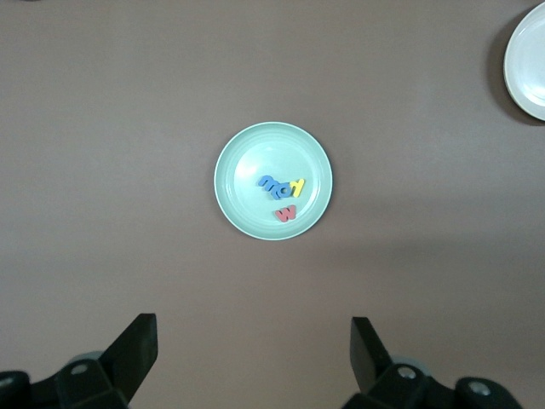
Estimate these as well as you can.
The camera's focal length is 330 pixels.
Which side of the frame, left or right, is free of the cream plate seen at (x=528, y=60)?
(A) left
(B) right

A

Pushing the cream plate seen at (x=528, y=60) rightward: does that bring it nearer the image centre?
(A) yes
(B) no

B

